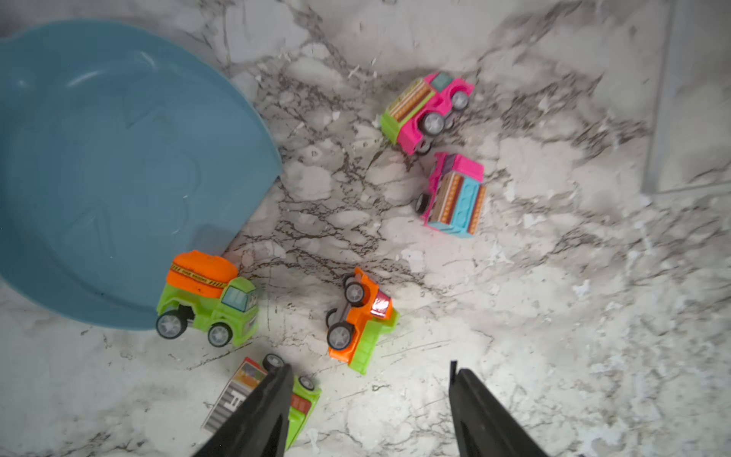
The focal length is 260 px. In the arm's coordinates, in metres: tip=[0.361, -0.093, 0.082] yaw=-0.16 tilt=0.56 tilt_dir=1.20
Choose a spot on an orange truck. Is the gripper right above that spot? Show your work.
Orange truck: at (359, 320)
Going straight down, the gripper lands at: (358, 338)
Gap right in the image: about 0.001 m
Gap up in the image: about 0.009 m
Image right, in the arm's axes = (cos(yaw), sin(yaw)) = (cos(-0.16), sin(-0.16)) = (0.987, -0.159)
Image up, in the arm's axes = (-sin(yaw), cos(yaw)) = (0.159, 0.987)
Move = gap right * image right + gap up * image up = 0.001 * (0.987, -0.159) + 0.009 * (0.159, 0.987) = (0.002, 0.009) m
Target = tip + move = (0.361, -0.093) + (0.002, 0.009) = (0.363, -0.084) m
Distance to move = sqrt(0.002^2 + 0.009^2) = 0.009 m
Lined up (within 0.02 m)? 0.009 < 0.02, so yes
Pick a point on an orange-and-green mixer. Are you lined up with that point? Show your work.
Orange-and-green mixer: at (207, 299)
Going straight down, the gripper lands at: (358, 338)
Gap right in the image: about -0.079 m
Gap up in the image: about 0.022 m
Image right, in the arm's axes = (cos(yaw), sin(yaw)) = (cos(-0.16), sin(-0.16)) = (0.987, -0.159)
Image up, in the arm's axes = (-sin(yaw), cos(yaw)) = (0.159, 0.987)
Move = gap right * image right + gap up * image up = -0.079 * (0.987, -0.159) + 0.022 * (0.159, 0.987) = (-0.074, 0.034) m
Target = tip + move = (0.361, -0.093) + (-0.074, 0.034) = (0.287, -0.059) m
Distance to move = sqrt((-0.074)^2 + 0.034^2) = 0.081 m
Lined up (within 0.02 m)? 0.081 >= 0.02, so no
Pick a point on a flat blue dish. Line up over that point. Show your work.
Flat blue dish: at (98, 169)
Going straight down, the gripper lands at: (358, 338)
Gap right in the image: about -0.148 m
Gap up in the image: about 0.089 m
Image right, in the arm's axes = (cos(yaw), sin(yaw)) = (cos(-0.16), sin(-0.16)) = (0.987, -0.159)
Image up, in the arm's axes = (-sin(yaw), cos(yaw)) = (0.159, 0.987)
Move = gap right * image right + gap up * image up = -0.148 * (0.987, -0.159) + 0.089 * (0.159, 0.987) = (-0.132, 0.111) m
Target = tip + move = (0.361, -0.093) + (-0.132, 0.111) = (0.229, 0.018) m
Distance to move = sqrt((-0.132)^2 + 0.111^2) = 0.172 m
Already lined up (within 0.02 m)? 0.172 >= 0.02, so no
